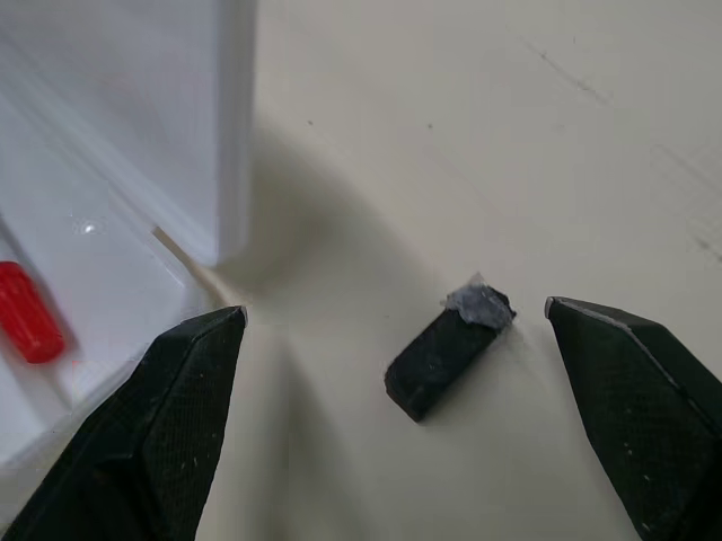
Query: What is the distance between the camera and the small dark grey block @ [446, 348]?
(1) 206 mm
(2) 109 mm
Result: (2)
Query: Please tell me the depth of the spot at pixel [229, 173] as seen from the camera.
(1) 199 mm
(2) 46 mm
(3) 95 mm
Result: (3)
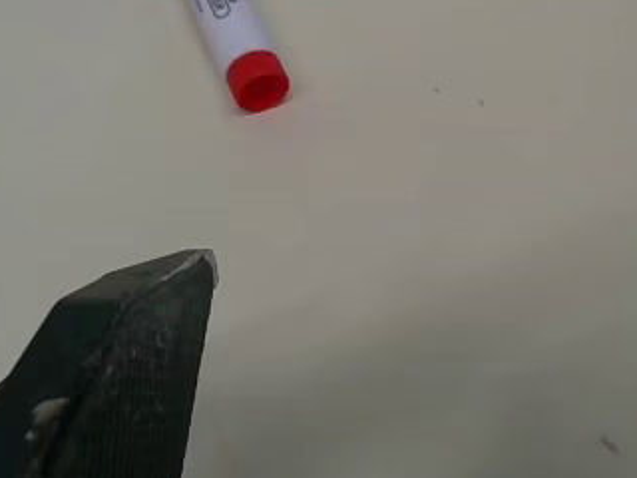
Query: What is the distance between the camera and the spot at pixel [546, 423]?
(1) 141 mm
(2) 91 mm
Result: (1)
Query: Please tell me the depth of the spot at pixel [610, 451] as seen from the camera.
(1) 30 mm
(2) 14 mm
(3) 135 mm
(4) 63 mm
Result: (3)
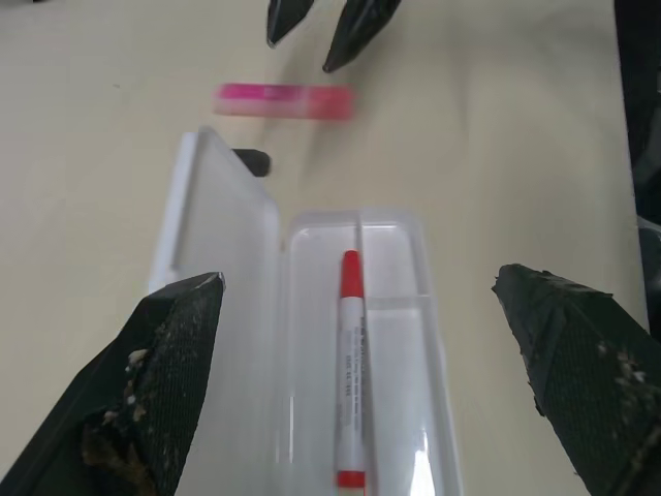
Query: What is the distance between the camera and the spot at pixel [298, 347]?
(1) 227 mm
(2) 131 mm
Result: (1)
Query: Please tell me the depth of the red marker @ [349, 372] as seen from the camera.
(1) 218 mm
(2) 53 mm
(3) 107 mm
(4) 446 mm
Result: (1)
